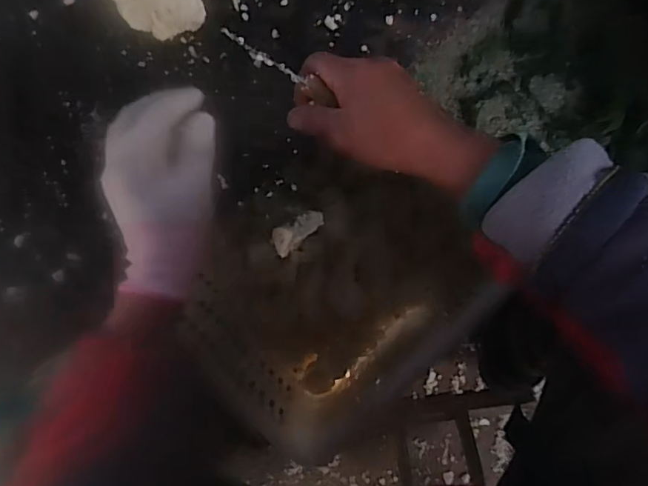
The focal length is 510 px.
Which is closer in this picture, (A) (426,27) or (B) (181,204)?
(B) (181,204)

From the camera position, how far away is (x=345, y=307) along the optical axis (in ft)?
2.182

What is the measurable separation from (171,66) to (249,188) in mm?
125

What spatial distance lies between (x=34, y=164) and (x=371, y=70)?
310 mm

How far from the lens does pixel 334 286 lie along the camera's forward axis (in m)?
0.661

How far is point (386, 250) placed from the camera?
2.115 feet

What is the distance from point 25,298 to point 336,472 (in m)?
0.602

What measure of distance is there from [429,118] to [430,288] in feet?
1.112

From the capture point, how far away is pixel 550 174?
0.945ft

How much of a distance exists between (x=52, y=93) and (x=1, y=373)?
262 millimetres

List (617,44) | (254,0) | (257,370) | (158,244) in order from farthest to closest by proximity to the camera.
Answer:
(617,44) → (257,370) → (254,0) → (158,244)

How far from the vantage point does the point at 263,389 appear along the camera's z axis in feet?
2.072

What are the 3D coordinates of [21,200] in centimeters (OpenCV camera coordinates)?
(-27.1, -3.8, 44.7)

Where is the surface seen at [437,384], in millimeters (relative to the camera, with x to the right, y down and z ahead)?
(183, 230, 844)

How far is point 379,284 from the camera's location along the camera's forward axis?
65.4 centimetres

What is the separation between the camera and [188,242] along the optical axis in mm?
347

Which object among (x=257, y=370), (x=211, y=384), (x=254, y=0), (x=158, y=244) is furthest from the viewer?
(x=257, y=370)

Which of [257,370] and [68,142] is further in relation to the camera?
[257,370]

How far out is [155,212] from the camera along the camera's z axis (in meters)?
0.328

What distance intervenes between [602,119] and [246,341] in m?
0.624

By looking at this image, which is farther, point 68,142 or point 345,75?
point 68,142

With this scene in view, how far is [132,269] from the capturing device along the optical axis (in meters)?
0.346

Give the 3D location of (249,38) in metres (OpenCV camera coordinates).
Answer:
(-0.064, -0.175, 0.429)
